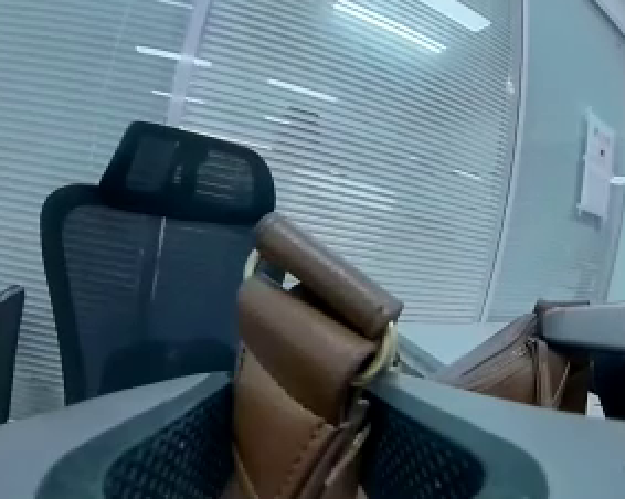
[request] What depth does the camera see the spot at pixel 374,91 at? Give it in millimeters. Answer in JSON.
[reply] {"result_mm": 830}
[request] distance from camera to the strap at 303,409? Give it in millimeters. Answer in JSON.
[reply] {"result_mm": 86}
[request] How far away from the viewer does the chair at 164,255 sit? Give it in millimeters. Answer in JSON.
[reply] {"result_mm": 620}
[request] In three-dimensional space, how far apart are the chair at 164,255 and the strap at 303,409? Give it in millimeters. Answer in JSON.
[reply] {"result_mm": 607}
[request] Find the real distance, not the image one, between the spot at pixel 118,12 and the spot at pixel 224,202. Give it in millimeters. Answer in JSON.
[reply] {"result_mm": 516}
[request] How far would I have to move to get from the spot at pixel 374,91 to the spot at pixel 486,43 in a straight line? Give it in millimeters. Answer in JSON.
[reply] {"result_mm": 526}
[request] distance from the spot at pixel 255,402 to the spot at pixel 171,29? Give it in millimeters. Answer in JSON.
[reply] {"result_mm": 818}
